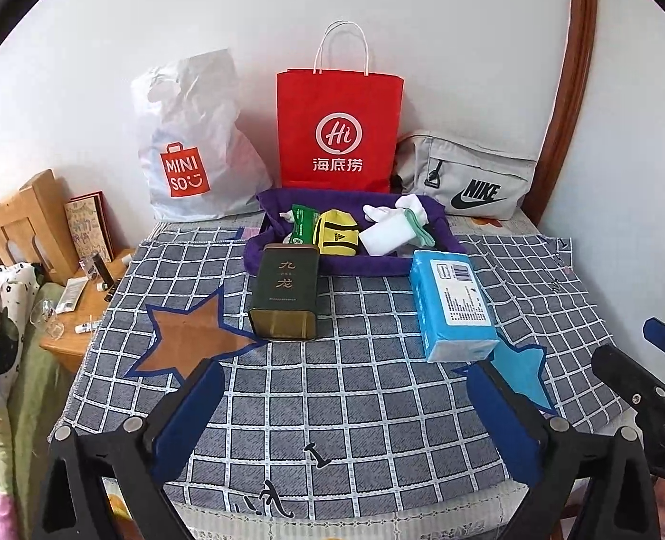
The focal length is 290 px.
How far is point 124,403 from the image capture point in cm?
26.5

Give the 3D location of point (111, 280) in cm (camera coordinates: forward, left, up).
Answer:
(63.2, 60.7, -2.3)

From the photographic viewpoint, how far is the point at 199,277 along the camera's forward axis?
43.7cm

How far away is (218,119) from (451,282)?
433 millimetres

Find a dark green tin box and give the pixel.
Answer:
[284,291]

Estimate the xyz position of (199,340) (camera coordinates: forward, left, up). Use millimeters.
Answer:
(351, 177, -91)

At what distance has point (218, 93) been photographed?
37.7 cm

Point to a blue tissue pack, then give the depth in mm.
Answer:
(451, 312), 334 mm

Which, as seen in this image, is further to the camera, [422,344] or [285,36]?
[285,36]

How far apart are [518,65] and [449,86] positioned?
21.8 centimetres

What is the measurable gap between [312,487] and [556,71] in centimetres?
101.3

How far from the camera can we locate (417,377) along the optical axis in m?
0.328

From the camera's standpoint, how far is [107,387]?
0.274 meters

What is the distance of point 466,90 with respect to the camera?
54.8 centimetres

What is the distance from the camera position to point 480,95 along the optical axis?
55.2cm

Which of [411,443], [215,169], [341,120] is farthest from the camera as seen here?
[341,120]

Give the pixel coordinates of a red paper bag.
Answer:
(339,132)

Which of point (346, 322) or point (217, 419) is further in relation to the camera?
point (346, 322)

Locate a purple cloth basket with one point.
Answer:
(346, 266)

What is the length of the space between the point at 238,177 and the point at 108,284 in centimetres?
50.3

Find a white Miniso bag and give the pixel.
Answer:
(194,144)

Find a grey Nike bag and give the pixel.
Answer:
(470, 182)

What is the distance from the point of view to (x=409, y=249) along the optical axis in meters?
0.474
